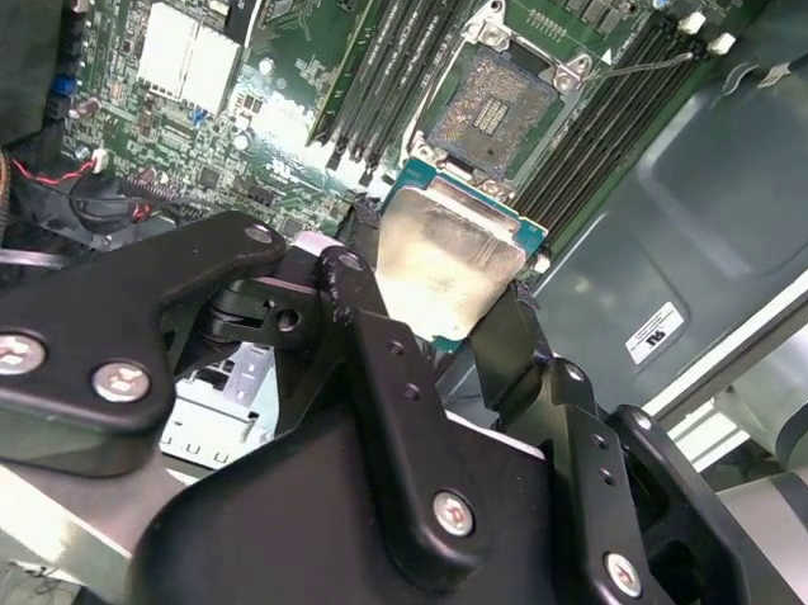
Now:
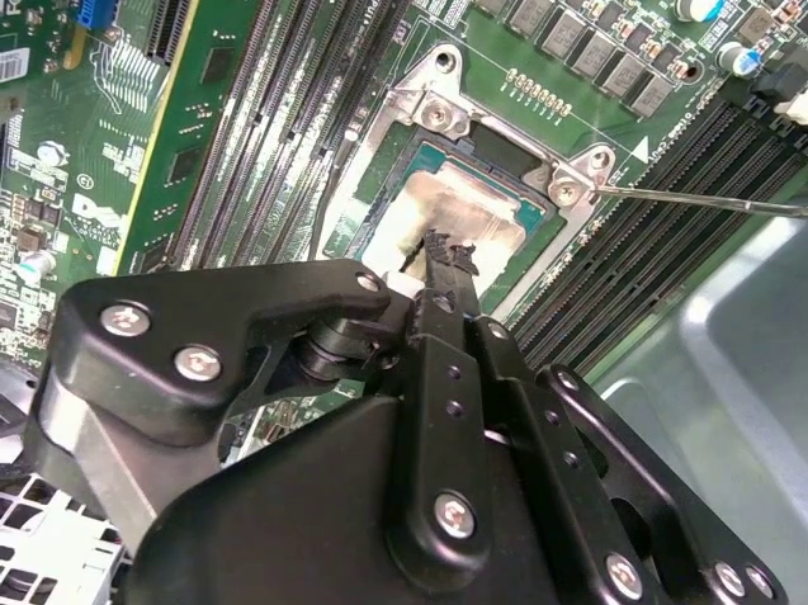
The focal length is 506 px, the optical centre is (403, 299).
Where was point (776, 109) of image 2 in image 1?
[678, 26]
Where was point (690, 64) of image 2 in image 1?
[631, 4]
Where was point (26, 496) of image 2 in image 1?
hidden
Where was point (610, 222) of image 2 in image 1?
[591, 104]
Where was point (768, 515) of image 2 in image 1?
[675, 245]
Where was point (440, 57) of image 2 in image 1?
[493, 3]
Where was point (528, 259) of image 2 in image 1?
[541, 130]
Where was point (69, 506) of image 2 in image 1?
hidden
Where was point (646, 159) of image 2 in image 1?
[610, 62]
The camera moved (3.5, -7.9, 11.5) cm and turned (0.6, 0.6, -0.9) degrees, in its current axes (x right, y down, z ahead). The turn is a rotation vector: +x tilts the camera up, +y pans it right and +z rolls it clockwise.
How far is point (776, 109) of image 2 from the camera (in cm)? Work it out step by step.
Same point in image 1: (678, 26)
Lens distortion: small
With the camera's turn undone = (678, 26) rotated by (-0.6, -0.6, 0.9) degrees = (674, 39)
Parallax in x = 674 − 776 = -102 px
Pixels from centre = 674 − 403 = 271 px
Depth = (focal length × move right − pixels from centre × move ahead) ÷ parallax = (506 × 3.5 − 271 × 11.5) ÷ (-102) = (1771 − 3116.5) ÷ (-102) = -1345.5 ÷ (-102) = 13.2 cm
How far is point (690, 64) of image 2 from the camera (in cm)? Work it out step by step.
Same point in image 1: (631, 4)
Lens distortion: small
With the camera's turn undone = (631, 4) rotated by (-0.6, -0.6, 0.9) degrees = (628, 16)
Parallax in x = 628 − 690 = -62 px
Pixels from centre = 628 − 403 = 225 px
Depth = (focal length × move right − pixels from centre × move ahead) ÷ parallax = (506 × 3.5 − 225 × 11.5) ÷ (-62) = (1771 − 2587.5) ÷ (-62) = -816.5 ÷ (-62) = 13.2 cm
